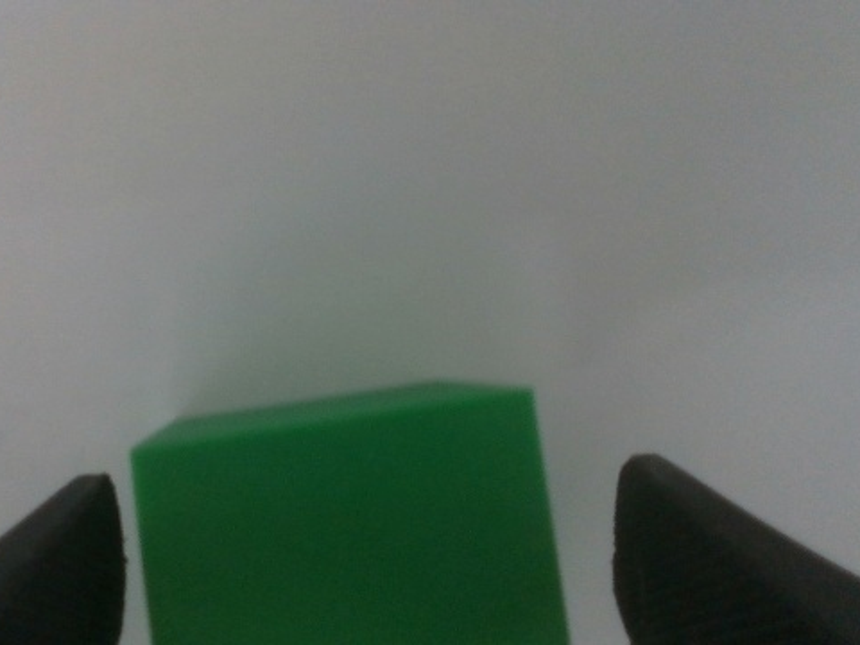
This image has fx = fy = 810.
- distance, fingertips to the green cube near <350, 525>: 0.9 centimetres
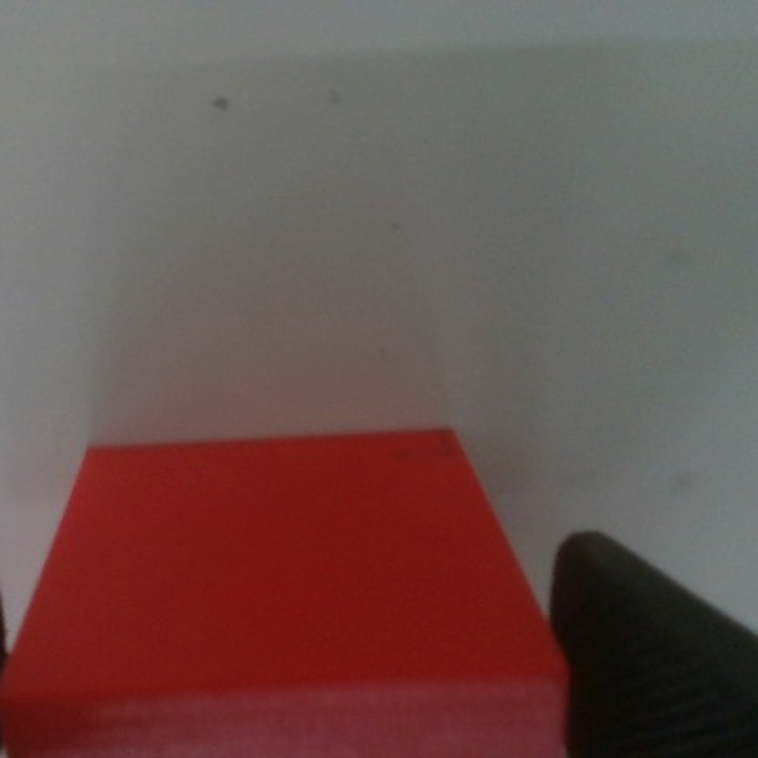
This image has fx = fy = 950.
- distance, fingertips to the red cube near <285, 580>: 1.2 centimetres
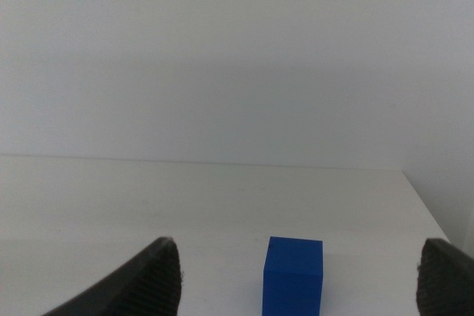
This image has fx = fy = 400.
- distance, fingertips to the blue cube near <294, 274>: 21.4 centimetres
